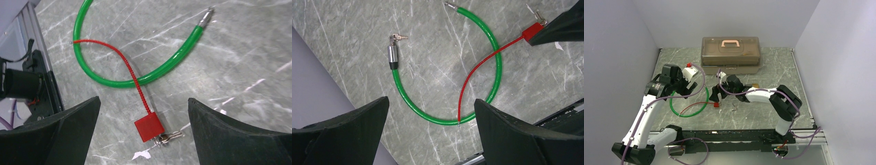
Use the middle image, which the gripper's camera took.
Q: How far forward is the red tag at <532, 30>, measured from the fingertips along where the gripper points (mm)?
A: about 174 mm
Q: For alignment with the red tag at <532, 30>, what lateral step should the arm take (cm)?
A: right 18.3 cm
